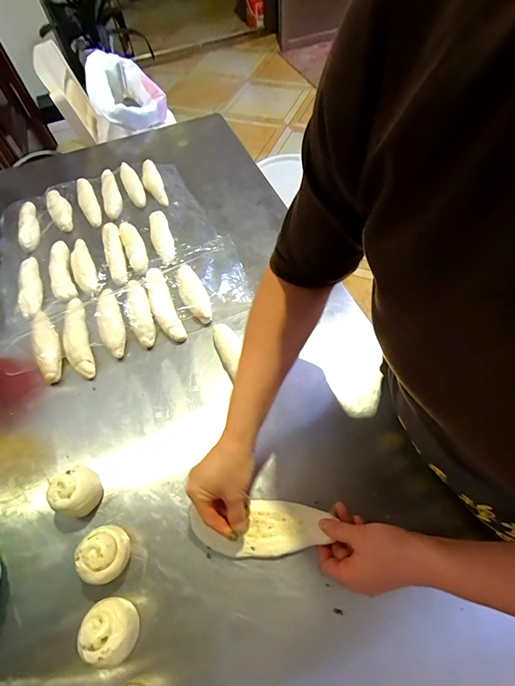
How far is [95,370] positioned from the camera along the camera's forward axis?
0.564 meters

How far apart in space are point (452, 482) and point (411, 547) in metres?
0.097

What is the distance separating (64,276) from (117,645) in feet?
1.890

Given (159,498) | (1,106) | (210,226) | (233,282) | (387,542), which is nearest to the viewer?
(387,542)

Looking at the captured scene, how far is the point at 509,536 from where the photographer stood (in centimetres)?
37.8

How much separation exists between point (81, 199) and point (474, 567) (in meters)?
0.904

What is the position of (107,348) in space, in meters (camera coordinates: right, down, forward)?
(-0.249, 0.008, 0.571)

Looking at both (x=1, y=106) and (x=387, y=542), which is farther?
(x=1, y=106)

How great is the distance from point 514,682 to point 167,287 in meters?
0.961

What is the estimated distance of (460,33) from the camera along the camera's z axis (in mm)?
150

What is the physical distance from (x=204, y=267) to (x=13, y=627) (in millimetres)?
583

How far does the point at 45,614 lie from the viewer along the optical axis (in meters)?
0.464

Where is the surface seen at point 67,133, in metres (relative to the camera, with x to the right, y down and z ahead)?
(-1.234, -1.366, 2.223)

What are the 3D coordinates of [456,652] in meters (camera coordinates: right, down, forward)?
(0.387, 0.602, 0.676)

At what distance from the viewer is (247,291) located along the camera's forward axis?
2.062ft

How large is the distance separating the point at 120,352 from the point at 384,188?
1.609ft

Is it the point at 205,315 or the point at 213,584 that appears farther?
the point at 205,315

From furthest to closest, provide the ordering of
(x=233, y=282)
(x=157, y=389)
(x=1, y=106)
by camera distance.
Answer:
(x=1, y=106)
(x=233, y=282)
(x=157, y=389)

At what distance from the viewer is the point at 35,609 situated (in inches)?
18.00

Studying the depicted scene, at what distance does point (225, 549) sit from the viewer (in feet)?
1.395

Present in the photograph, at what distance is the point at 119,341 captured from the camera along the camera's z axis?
22.66 inches

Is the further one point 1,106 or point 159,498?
point 1,106

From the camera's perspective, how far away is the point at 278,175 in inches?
53.35
